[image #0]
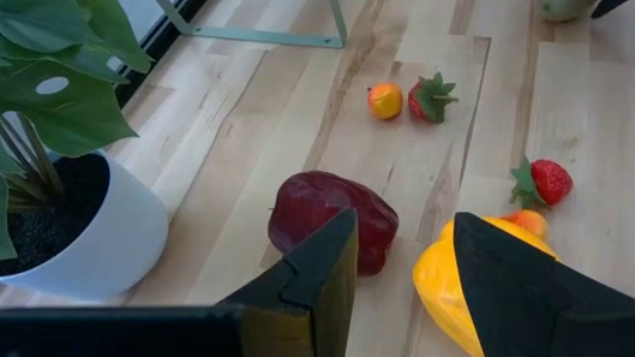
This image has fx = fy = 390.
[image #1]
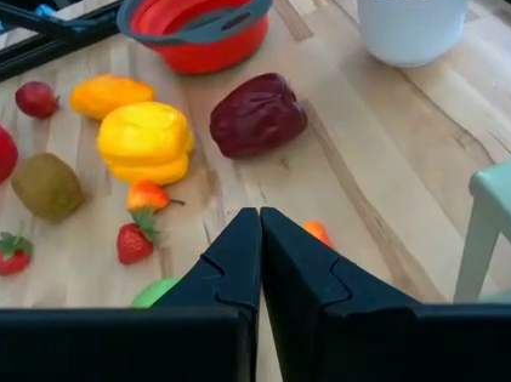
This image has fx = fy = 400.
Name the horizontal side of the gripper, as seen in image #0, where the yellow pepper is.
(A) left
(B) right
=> (B) right
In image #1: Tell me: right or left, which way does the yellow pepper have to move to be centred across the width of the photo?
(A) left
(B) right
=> (B) right
